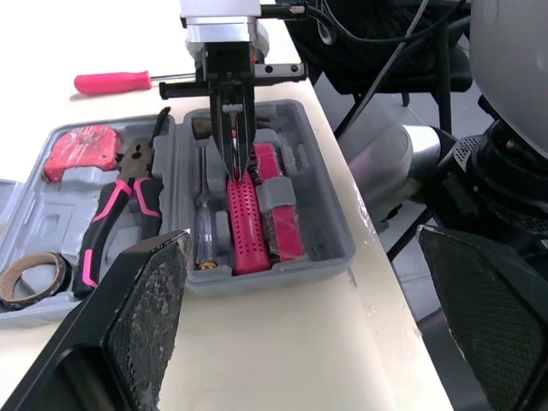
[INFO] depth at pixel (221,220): 248 mm
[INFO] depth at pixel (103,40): 478 mm
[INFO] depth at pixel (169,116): 318 mm
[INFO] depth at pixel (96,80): 378 mm
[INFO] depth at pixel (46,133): 337 mm
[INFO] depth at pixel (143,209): 245 mm
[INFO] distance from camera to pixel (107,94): 386 mm
